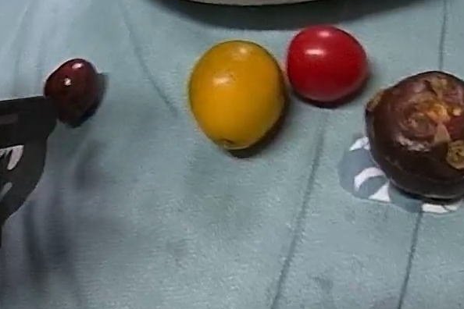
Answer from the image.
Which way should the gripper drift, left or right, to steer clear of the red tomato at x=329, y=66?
Left
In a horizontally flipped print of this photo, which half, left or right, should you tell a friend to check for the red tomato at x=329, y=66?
Left
